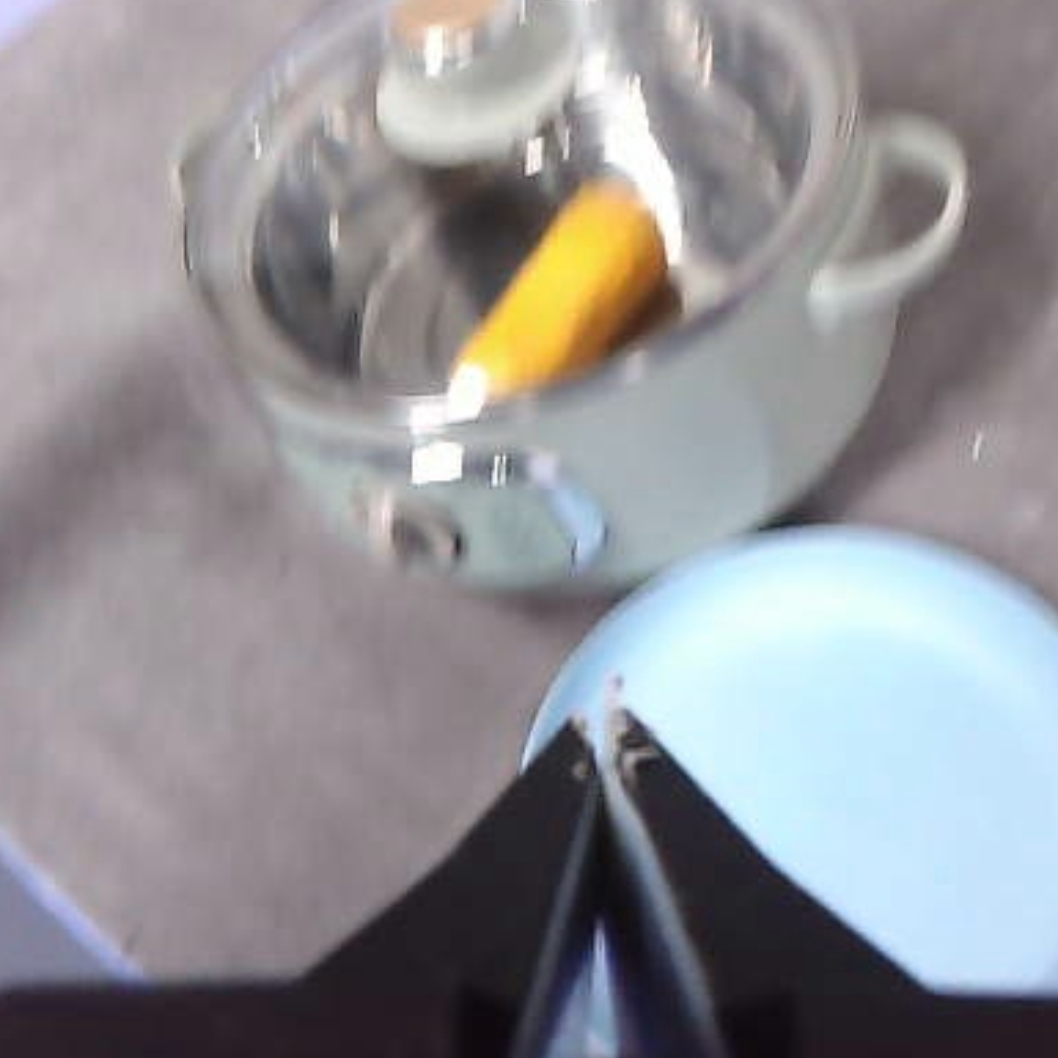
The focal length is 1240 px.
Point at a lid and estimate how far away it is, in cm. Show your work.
Pixel: (537, 56)
Opposite edges: (188, 262), (854, 60)
Apparent size = sqrt((854 - 188)**2 + (262 - 60)**2) = 696 px
True size ~ 23.8 cm
Distance from the camera = focal length * true size / apparent size = 1240 * 23.8 / 696 = 42.4 cm
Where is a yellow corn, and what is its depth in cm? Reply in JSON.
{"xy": [592, 276], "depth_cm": 45.6}
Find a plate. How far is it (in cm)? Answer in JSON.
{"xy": [891, 715], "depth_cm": 41.9}
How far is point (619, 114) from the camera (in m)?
0.516
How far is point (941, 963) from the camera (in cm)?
37.6
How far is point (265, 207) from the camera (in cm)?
46.9
